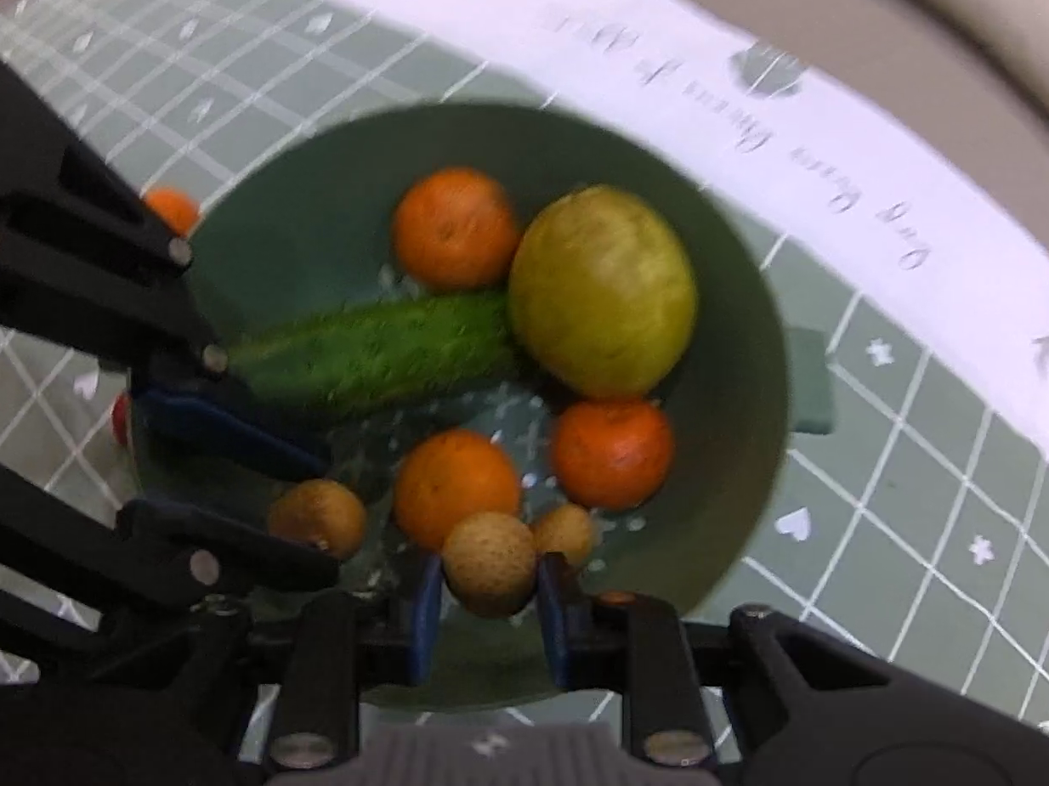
**If this photo were mirrored by mistake, on which side of the cucumber @ <351, 363> would the large yellow-green fruit @ <601, 274> appear, left or right?**
left

**Which direction, as seen by the camera, would carry the large yellow-green fruit @ <601, 274> away from the cucumber @ <351, 363> rather than toward it: right or left?**
right

